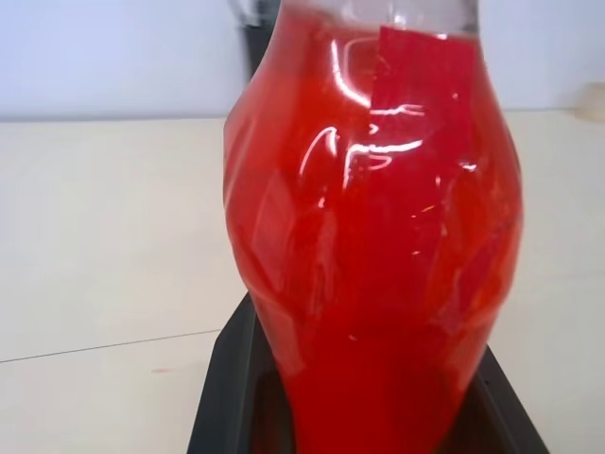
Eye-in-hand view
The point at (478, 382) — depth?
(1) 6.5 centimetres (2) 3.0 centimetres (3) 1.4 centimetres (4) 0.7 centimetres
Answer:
(1) 6.5 centimetres
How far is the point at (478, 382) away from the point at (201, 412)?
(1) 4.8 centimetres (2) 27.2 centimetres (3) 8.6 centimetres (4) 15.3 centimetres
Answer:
(1) 4.8 centimetres
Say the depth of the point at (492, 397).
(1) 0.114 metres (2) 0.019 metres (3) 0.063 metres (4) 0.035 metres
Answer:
(3) 0.063 metres
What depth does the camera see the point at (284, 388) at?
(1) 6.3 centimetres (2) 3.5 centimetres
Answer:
(1) 6.3 centimetres
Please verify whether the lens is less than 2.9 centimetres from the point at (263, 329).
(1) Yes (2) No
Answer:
(2) No
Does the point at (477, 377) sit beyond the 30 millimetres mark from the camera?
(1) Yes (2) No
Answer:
(1) Yes
